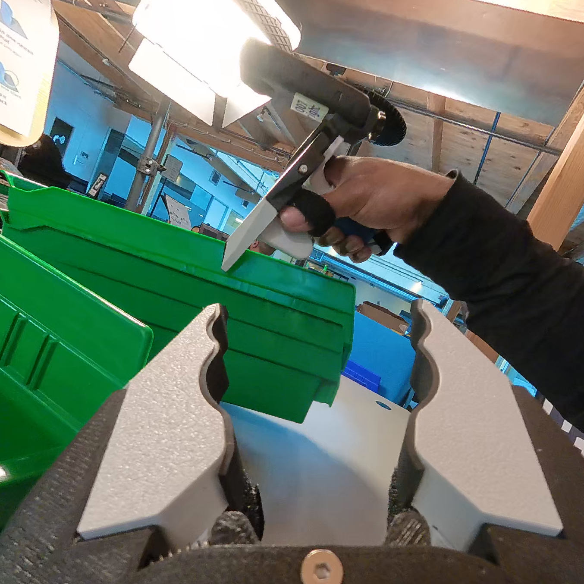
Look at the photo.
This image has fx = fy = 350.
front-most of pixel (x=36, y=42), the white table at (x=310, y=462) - the white table at (x=310, y=462)
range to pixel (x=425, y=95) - 3752mm
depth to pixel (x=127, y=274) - 291mm
